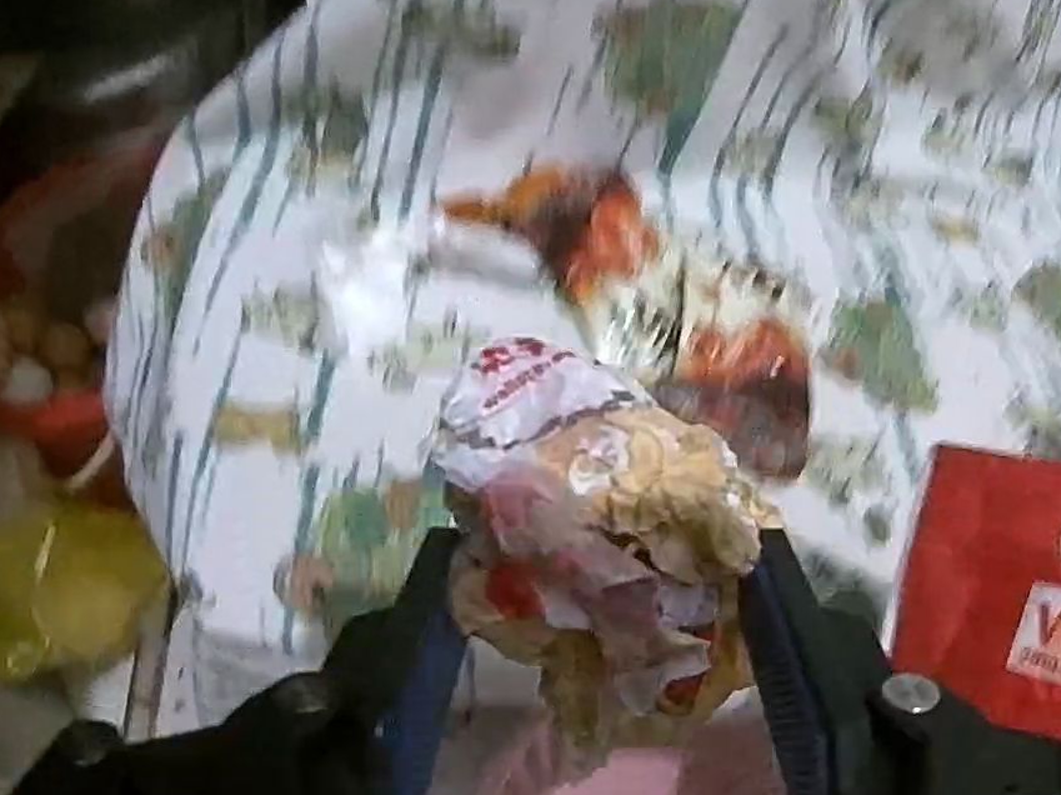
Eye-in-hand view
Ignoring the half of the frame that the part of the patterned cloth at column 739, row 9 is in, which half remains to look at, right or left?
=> left
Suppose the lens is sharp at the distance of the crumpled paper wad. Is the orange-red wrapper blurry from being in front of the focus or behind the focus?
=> behind the focus
